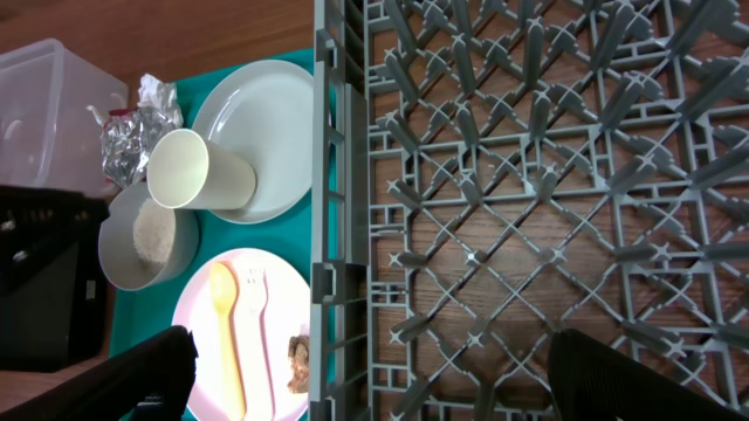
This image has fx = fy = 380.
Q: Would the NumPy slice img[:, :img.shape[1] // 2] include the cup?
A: Yes.
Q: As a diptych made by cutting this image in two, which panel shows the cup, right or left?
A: Left.
